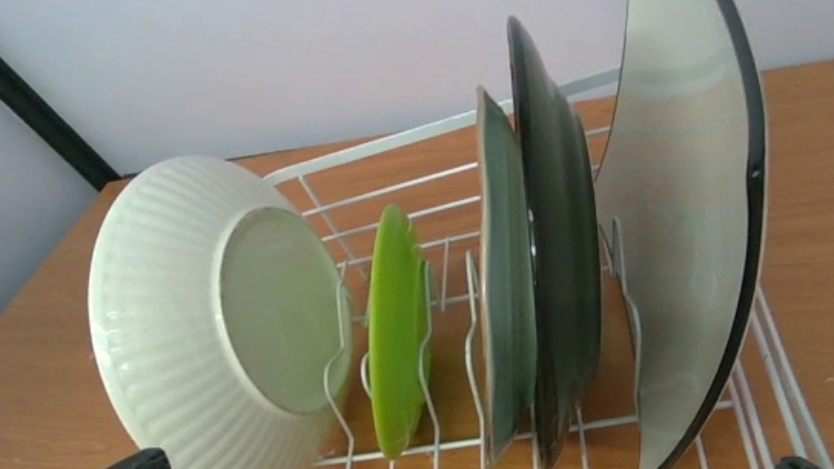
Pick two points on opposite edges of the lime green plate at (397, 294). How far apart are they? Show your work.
Real size ≈ 13.8 cm
Edges: (398, 208), (398, 455)
Apparent size = 455 - 208 = 247 px
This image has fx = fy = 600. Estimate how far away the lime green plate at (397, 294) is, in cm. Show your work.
Depth = focal length * real size / apparent size = 600 * 13.8 / 247 = 33.5 cm
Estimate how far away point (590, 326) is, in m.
0.245
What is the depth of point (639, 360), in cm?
33.2
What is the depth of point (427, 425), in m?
0.398
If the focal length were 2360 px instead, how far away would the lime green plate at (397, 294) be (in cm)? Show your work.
Depth = focal length * real size / apparent size = 2360 * 13.8 / 247 = 131.9 cm
